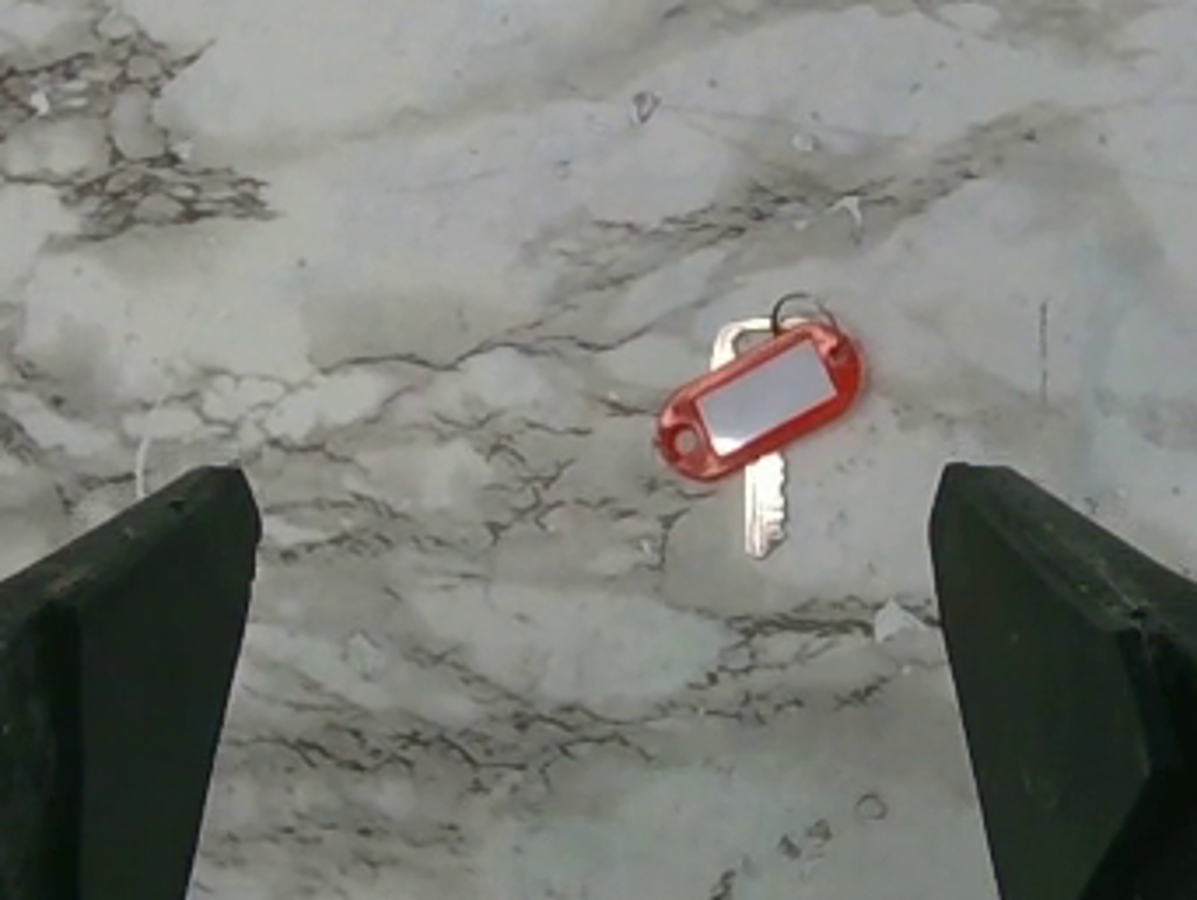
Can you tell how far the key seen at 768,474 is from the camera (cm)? 30.1 cm
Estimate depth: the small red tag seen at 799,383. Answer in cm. 30.0 cm
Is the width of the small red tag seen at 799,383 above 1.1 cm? yes
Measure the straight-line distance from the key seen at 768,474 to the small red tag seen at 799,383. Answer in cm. 2.1 cm
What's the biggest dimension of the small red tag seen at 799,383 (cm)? 4.9 cm
